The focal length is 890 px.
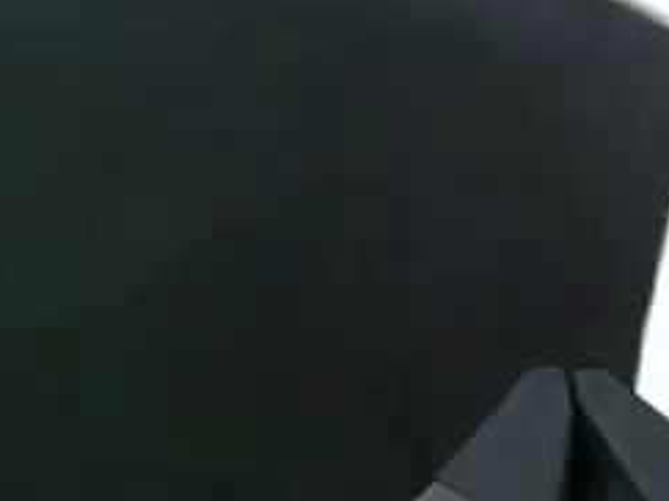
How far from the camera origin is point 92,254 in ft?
0.718

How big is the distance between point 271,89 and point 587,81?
3.90 inches

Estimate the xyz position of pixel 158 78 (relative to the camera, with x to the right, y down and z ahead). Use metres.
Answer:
(-0.046, -0.047, 0.253)

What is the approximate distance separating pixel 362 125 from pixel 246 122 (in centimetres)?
3.1

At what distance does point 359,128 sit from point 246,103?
0.102 ft

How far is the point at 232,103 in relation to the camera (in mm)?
250

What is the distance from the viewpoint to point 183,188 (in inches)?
9.13

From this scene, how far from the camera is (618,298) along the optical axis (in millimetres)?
227

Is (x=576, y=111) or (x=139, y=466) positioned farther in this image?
(x=576, y=111)

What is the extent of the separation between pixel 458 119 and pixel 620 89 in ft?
0.196

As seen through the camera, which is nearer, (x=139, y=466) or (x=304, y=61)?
(x=139, y=466)

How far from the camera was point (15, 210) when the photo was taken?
0.733 ft

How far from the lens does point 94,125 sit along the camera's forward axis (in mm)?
241

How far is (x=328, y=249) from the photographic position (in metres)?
0.226

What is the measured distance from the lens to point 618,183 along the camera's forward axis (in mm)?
252

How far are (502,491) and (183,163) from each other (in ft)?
0.584

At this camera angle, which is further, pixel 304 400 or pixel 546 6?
pixel 546 6

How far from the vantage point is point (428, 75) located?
10.41 inches

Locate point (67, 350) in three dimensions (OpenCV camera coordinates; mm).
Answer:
(-56, 22, 204)

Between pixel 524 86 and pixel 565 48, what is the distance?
27 mm

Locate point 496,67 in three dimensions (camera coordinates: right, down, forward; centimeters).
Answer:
(5.0, -5.6, 26.9)
